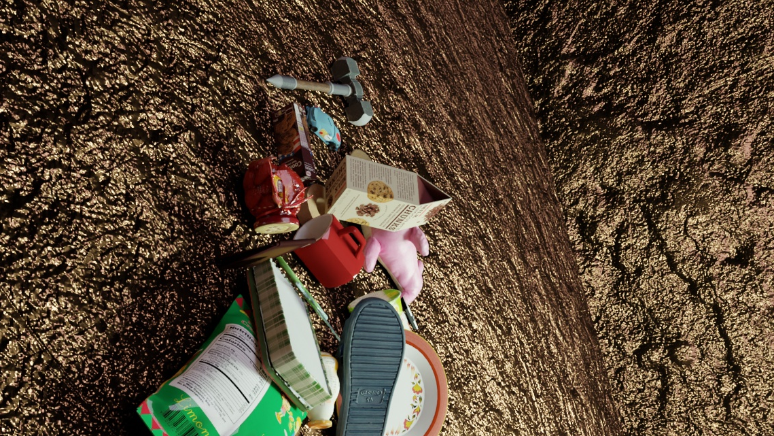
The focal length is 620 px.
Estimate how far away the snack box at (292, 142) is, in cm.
109.2
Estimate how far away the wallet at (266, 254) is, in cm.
88.6
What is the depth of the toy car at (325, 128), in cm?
123.7
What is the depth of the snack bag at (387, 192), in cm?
111.5
